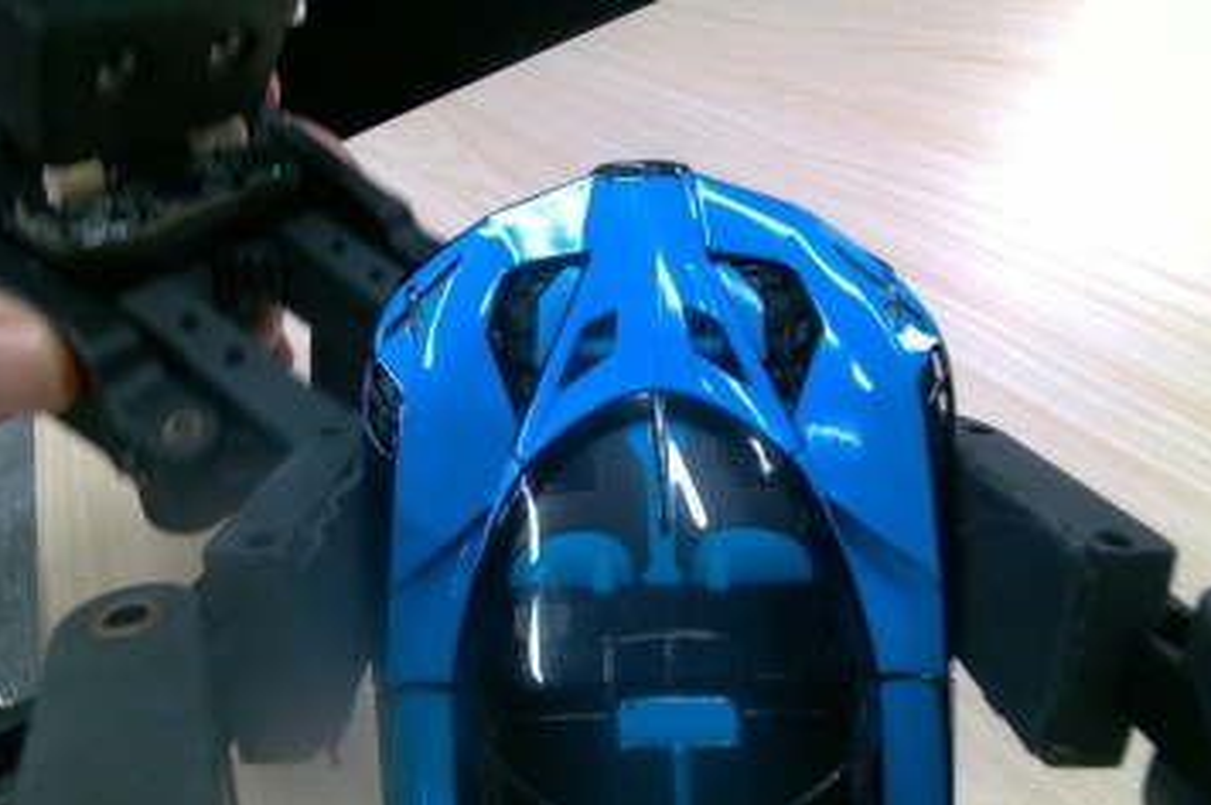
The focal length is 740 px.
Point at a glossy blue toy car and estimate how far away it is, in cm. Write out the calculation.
Pixel: (656, 393)
Edge pixels: (397, 491), (932, 491)
Apparent size = 932 - 397 = 535 px
Physical size: about 5.4 cm
Distance from the camera = focal length * physical size / apparent size = 740 * 5.4 / 535 = 7.5 cm
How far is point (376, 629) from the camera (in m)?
0.080
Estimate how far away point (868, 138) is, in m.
0.355
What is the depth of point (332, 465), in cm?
7.8
